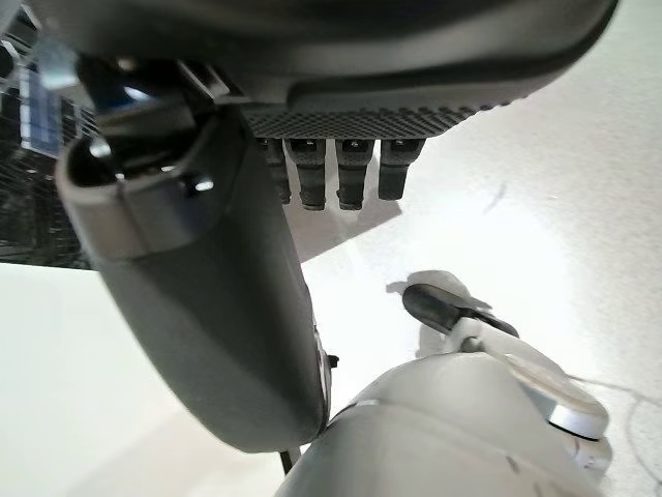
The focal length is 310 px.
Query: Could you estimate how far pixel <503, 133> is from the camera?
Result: 62.8 cm
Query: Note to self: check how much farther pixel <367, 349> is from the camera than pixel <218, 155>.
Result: 58.6 cm
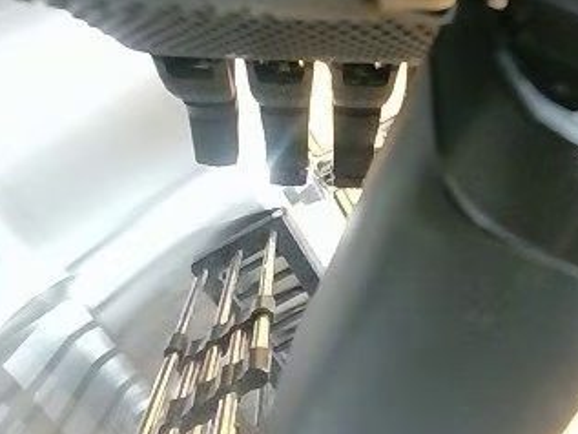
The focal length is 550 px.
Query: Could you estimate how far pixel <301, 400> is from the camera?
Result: 6.9 cm
